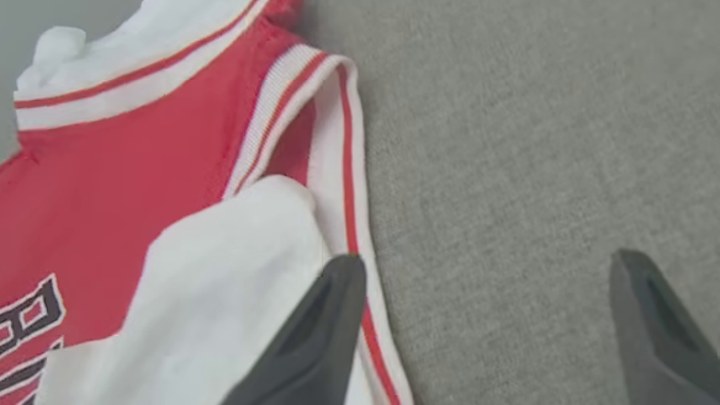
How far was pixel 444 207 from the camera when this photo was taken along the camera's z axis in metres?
0.166

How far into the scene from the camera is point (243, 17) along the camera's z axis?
251mm

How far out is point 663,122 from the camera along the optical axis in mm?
139

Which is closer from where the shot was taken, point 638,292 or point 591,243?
point 638,292

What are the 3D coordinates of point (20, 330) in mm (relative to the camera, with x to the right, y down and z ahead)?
(-128, 50, 260)

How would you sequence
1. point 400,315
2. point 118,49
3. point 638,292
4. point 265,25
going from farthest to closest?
point 118,49 → point 265,25 → point 400,315 → point 638,292

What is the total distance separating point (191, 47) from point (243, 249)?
0.115 meters

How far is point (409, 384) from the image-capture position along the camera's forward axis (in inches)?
5.87

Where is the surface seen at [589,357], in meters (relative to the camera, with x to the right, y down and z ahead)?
(0.049, 0.034, 0.125)

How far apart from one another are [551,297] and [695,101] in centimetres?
5.9

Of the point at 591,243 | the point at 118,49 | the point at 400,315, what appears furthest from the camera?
the point at 118,49

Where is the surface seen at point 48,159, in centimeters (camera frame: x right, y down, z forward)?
(-13.7, -1.9, 30.5)

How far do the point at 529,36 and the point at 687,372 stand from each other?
12.8 centimetres

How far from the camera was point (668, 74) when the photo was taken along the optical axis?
144 millimetres

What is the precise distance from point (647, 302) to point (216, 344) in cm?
12.6

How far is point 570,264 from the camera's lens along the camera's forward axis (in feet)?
0.451

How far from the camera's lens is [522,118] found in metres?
0.165

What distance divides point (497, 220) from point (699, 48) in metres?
0.068

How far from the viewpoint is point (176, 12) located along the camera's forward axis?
0.979 feet

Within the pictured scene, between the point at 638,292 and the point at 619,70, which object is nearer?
the point at 638,292

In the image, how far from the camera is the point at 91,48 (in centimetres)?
31.5

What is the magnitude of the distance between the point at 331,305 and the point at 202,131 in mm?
160
